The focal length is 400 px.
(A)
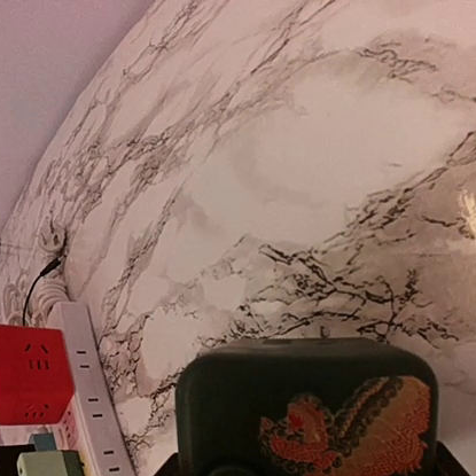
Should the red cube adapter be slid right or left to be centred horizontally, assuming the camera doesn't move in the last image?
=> right
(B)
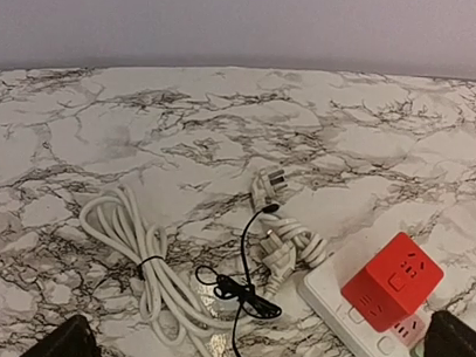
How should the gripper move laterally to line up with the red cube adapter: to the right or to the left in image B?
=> right
